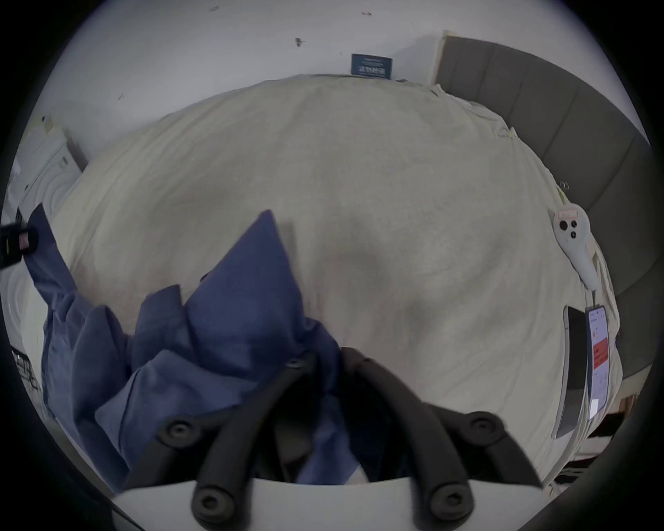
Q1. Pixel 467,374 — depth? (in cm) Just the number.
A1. 9.8

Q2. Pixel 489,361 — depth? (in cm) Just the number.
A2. 10.0

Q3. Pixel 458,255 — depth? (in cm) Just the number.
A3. 13.6

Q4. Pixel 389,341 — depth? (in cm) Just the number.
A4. 11.0

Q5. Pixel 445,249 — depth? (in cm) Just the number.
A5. 13.8

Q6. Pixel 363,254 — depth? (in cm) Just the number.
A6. 13.6

